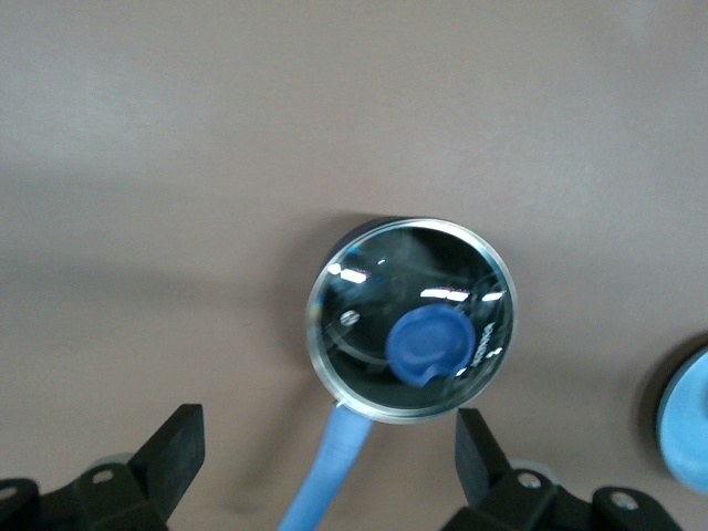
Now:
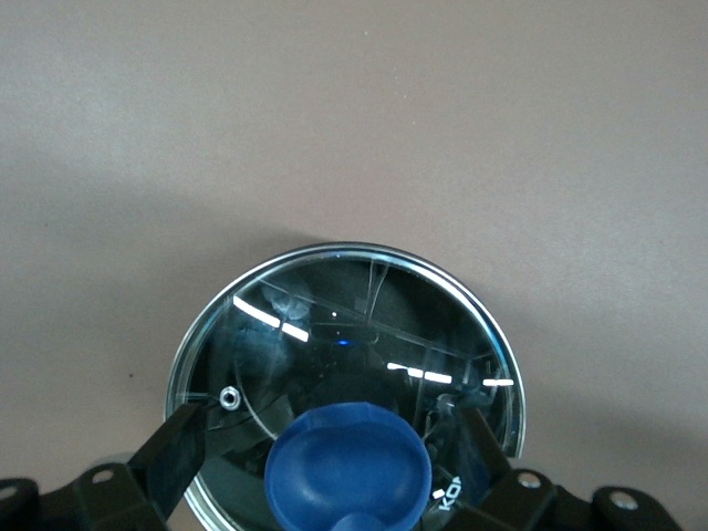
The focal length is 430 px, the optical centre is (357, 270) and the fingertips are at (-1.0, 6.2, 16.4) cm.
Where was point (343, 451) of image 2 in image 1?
[426, 332]
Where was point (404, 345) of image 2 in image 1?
[436, 276]
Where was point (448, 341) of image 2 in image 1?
[462, 272]
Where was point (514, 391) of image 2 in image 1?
[507, 298]
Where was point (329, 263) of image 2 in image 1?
[389, 232]
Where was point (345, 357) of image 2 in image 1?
[407, 289]
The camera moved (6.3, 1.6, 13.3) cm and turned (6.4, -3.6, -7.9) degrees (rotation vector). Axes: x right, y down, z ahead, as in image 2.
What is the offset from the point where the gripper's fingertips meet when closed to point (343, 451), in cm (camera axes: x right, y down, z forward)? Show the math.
In image 1: (426, 332)
Lens distortion: small
Without the rotation = (426, 332) rotated by (-6.4, 3.6, 7.9) degrees = (443, 394)
Parallax in x = 443 − 343 = 100 px
Pixels from centre = 443 − 357 = 86 px
Depth = (focal length × move right − pixels from centre × move ahead) ÷ parallax = (430 × 6.3 − 86 × 13.3) ÷ 100 = (2709 − 1143.8) ÷ 100 = 1565.2 ÷ 100 = 15.7 cm
Right of the camera = (x − centre x) × depth ÷ focal length = (343 − 357) × 15.7 ÷ 430 = -0.5 cm
Down from the camera = (y − centre y) × depth ÷ focal length = (451 − 270) × 15.7 ÷ 430 = 6.6 cm
Offset = (right, down, depth) − fingertips = (-0.5, 6.6, 15.7) − (-1.0, 6.2, 16.4) = (0.5, 0.4, -0.7) cm
Between the fingers? yes
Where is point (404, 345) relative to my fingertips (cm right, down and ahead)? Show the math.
In image 1: (436, 276)
Lens distortion: small
Without the rotation = (436, 276) rotated by (-6.4, 3.6, 7.9) degrees = (460, 338)
Parallax in x = 460 − 404 = 56 px
Pixels from centre = 460 − 357 = 103 px
Depth = (focal length × move right − pixels from centre × move ahead) ÷ parallax = (430 × 6.3 − 103 × 13.3) ÷ 56 = (2709 − 1369.9) ÷ 56 = 1339.1 ÷ 56 = 23.9 cm
Right of the camera = (x − centre x) × depth ÷ focal length = (404 − 357) × 23.9 ÷ 430 = 2.6 cm
Down from the camera = (y − centre y) × depth ÷ focal length = (345 − 270) × 23.9 ÷ 430 = 4.2 cm
Offset = (right, down, depth) − fingertips = (2.6, 4.2, 23.9) − (-1.0, 6.2, 16.4) = (3.6, -2.0, 7.5) cm
Between the fingers? no
